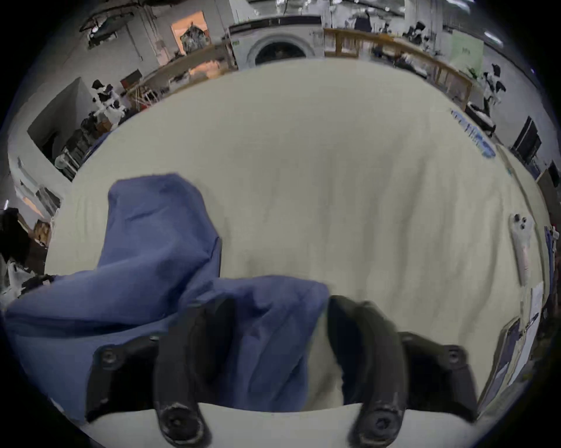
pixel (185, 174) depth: 20 cm
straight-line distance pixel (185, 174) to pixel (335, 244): 21 cm
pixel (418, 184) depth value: 14 cm
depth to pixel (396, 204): 14 cm
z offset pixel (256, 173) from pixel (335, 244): 5 cm
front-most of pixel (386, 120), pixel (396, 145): Pixel (396, 145)
